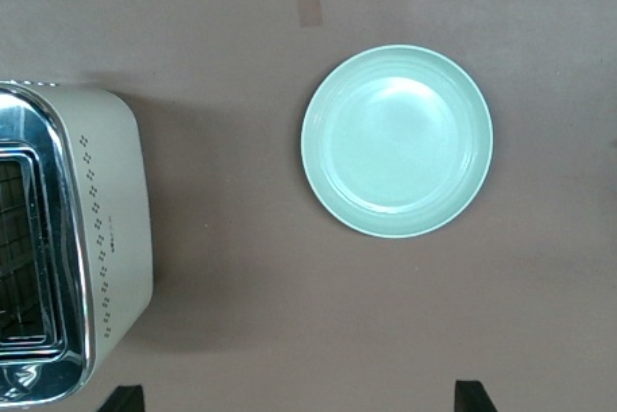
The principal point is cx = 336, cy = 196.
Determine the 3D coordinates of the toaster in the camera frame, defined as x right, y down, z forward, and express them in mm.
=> (-213, -24, 369)
